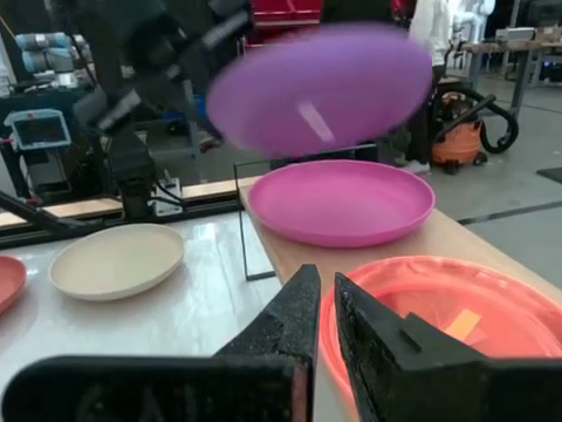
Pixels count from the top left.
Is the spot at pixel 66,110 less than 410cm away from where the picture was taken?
Yep

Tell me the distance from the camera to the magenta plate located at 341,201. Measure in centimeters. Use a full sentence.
The distance from the camera to the magenta plate located at 341,201 is 43cm.

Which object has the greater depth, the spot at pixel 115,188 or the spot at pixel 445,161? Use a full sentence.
Between the spot at pixel 115,188 and the spot at pixel 445,161, the one lying at greater depth is the spot at pixel 445,161.

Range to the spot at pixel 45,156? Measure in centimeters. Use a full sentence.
Relative to the camera, the spot at pixel 45,156 sits at a depth of 245cm.

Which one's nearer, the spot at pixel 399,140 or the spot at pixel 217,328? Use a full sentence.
For the spot at pixel 399,140 versus the spot at pixel 217,328, closer to the camera is the spot at pixel 217,328.

